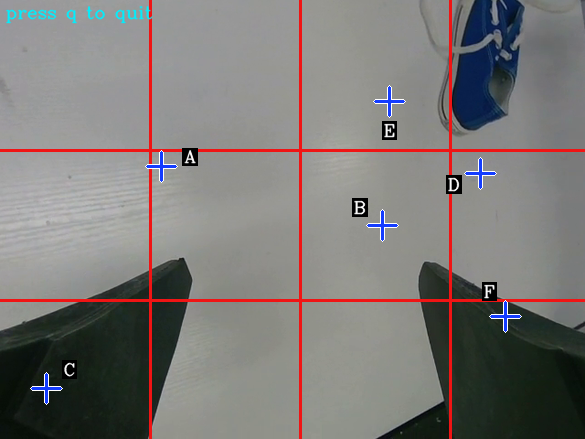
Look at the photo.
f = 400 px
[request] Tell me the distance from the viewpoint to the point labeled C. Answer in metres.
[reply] 0.075 meters
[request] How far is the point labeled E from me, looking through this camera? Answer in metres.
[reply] 0.478 meters
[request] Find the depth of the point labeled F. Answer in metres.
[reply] 0.088 meters
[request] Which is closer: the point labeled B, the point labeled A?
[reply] the point labeled A
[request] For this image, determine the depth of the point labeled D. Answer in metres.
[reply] 0.536 meters
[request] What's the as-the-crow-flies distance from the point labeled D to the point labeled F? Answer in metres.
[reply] 0.503 meters
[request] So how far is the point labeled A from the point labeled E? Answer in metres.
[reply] 0.277 meters
